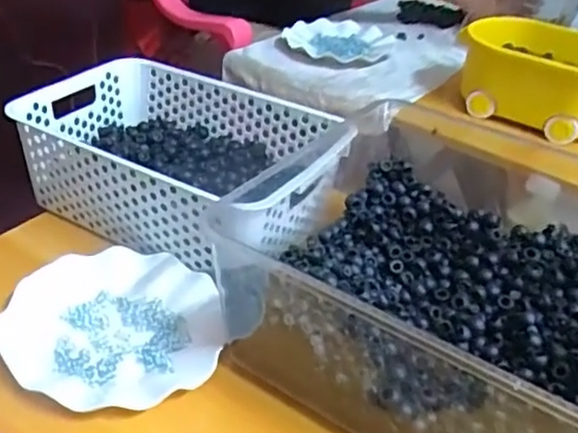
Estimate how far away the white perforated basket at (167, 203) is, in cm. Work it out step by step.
Edge pixels: (4, 112), (322, 210)
Real size ≈ 35.1 cm
Apparent size = √((322 - 4)² + (210 - 112)²) = 333 px
Focal length ≈ 660 px
Distance from the camera = focal length × real size / apparent size = 660 × 35.1 / 333 = 69.6 cm
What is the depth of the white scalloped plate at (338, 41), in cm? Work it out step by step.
Edge pixels: (280, 37), (394, 43)
Real size ≈ 19.9 cm
Apparent size = √((394 - 280)² + (43 - 37)²) = 114 px
Distance from the camera = focal length × real size / apparent size = 660 × 19.9 / 114 = 115.2 cm
